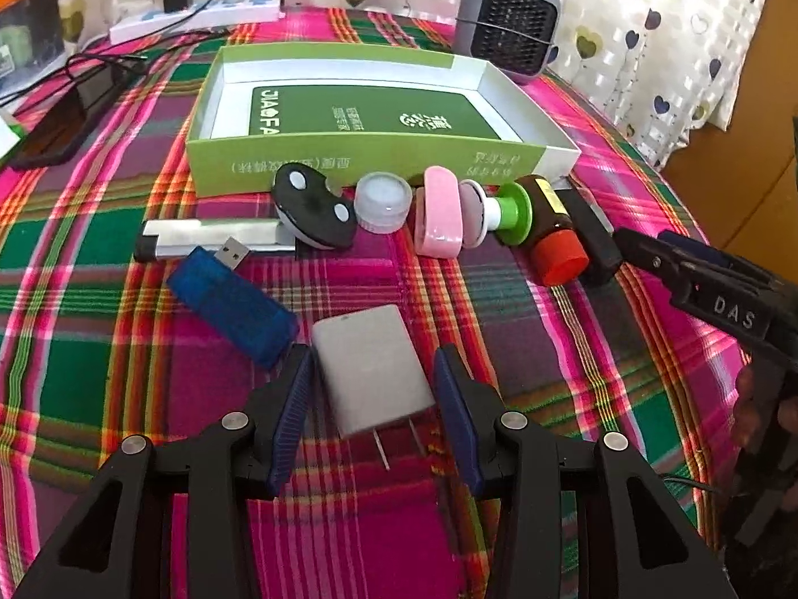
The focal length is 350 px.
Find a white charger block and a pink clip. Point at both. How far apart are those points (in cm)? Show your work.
White charger block: pixel (371, 365), depth ≈ 11.0 cm
Pink clip: pixel (440, 227), depth ≈ 15.2 cm
Difference across the image ≈ 5.8 cm
Depth difference = 15.2 - 11.0 = 4.2 cm
Straight-line distance = sqrt(difference across the image^2 + depth difference^2) = sqrt(5.8^2 + 4.2^2) = 7.2 cm
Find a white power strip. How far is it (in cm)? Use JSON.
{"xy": [263, 8], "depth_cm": 36.3}
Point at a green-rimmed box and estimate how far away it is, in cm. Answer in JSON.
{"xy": [351, 111], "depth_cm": 23.5}
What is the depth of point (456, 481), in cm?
10.5
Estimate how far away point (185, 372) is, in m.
0.114
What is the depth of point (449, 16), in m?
0.499
